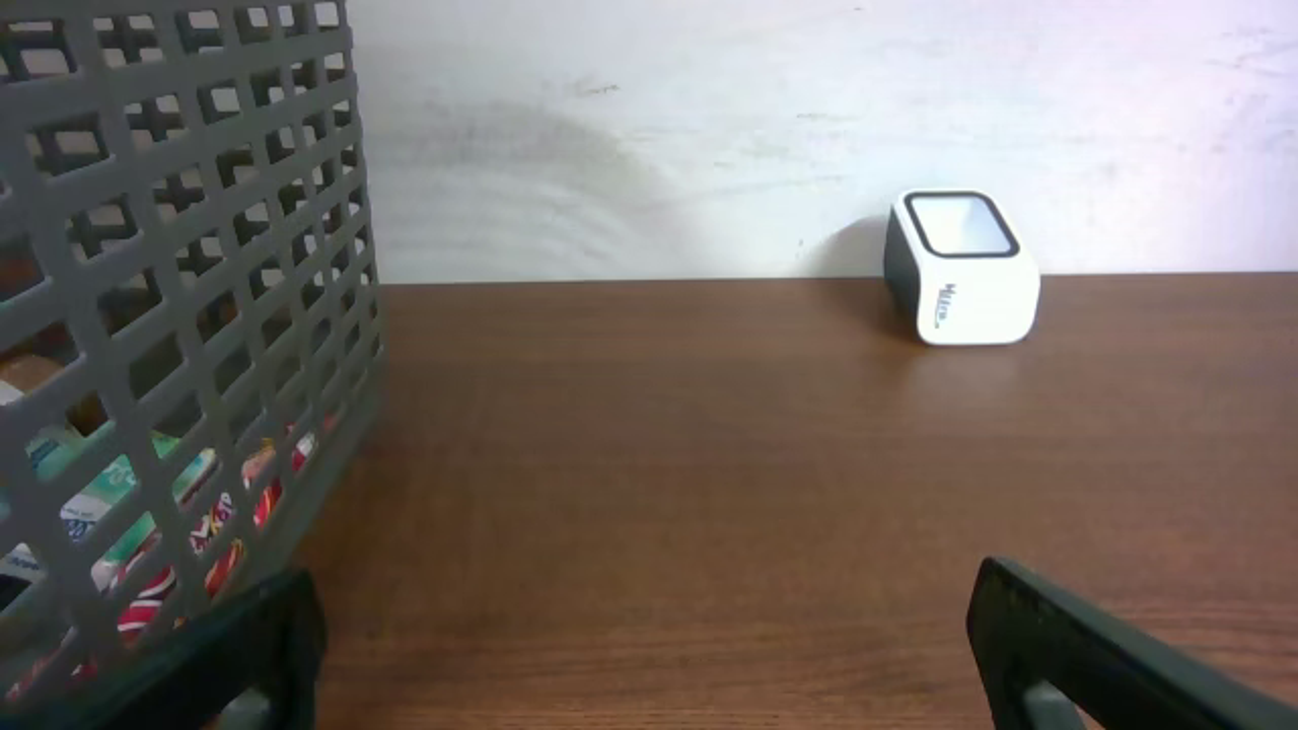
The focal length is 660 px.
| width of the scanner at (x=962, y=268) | 122 mm. |
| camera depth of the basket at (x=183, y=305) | 221 mm. |
